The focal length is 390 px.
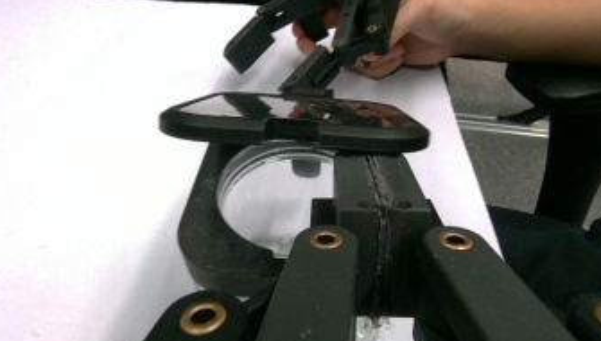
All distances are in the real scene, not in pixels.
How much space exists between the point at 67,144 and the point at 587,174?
1.674ft

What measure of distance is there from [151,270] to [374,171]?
154 mm

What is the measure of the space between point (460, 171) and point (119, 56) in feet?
1.016

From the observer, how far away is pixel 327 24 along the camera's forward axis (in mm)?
316

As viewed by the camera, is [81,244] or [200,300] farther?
[81,244]

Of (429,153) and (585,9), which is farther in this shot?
(585,9)

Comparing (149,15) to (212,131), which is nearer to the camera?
(212,131)

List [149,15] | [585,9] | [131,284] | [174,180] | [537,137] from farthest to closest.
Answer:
[537,137] → [149,15] → [585,9] → [174,180] → [131,284]

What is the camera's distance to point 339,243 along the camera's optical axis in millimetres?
72

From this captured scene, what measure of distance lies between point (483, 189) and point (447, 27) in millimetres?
934

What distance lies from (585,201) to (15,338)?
21.72 inches

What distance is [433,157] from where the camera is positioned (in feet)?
0.893

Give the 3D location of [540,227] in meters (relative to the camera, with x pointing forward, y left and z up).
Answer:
(0.362, -0.234, -0.055)

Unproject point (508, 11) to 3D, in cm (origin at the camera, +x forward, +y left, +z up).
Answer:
(30.4, -17.3, 13.2)

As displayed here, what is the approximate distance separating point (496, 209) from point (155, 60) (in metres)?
0.358

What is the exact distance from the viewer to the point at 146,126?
0.293 m

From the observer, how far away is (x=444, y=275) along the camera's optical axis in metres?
0.063

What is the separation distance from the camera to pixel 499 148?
1.239 m

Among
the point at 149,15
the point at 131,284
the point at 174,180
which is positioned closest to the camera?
the point at 131,284

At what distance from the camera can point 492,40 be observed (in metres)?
0.316

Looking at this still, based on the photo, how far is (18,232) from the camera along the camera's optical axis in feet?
0.748

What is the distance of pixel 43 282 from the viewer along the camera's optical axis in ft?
0.679

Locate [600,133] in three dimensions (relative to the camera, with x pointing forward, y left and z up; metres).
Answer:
(0.379, -0.313, 0.038)
